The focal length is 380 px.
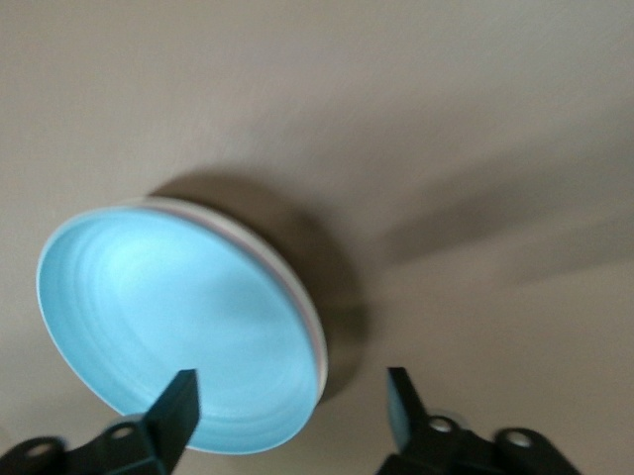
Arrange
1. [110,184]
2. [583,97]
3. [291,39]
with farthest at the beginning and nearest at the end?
[110,184], [291,39], [583,97]

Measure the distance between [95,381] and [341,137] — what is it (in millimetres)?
239

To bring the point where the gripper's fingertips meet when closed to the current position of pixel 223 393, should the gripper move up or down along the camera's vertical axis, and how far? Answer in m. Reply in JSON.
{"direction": "down", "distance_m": 0.049}

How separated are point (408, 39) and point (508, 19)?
4.1cm

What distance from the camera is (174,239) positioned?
224 millimetres

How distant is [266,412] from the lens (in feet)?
0.851

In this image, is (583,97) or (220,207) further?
(220,207)

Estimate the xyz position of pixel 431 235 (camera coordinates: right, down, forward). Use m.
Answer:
(0.060, -0.002, 0.204)

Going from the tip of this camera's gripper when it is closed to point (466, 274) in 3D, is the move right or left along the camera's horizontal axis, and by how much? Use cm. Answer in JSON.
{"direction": "right", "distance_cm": 9.0}

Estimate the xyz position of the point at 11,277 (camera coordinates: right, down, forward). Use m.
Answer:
(-0.263, 0.033, 0.325)

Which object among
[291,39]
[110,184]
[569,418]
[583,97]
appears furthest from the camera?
[110,184]

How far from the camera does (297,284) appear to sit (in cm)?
22.2

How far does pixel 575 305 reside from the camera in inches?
7.71

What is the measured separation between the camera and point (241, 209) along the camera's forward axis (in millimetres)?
233

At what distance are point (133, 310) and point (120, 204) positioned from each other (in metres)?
0.073

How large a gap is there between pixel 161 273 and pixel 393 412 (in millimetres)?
167

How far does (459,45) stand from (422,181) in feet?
0.207

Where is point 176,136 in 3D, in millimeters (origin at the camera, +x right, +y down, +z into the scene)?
(-84, -61, 225)

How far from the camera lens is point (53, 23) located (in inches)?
8.53

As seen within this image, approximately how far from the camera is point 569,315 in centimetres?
19.9

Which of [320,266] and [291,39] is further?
[320,266]

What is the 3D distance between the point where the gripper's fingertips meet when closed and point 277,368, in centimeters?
8.6

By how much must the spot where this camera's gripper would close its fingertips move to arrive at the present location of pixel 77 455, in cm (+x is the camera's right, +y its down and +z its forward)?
(-5.6, 0.0, -5.9)

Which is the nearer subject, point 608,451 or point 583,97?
point 583,97

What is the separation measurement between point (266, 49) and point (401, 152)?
85 millimetres

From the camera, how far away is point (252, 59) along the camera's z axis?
0.196 metres

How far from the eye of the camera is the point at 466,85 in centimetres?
17.1
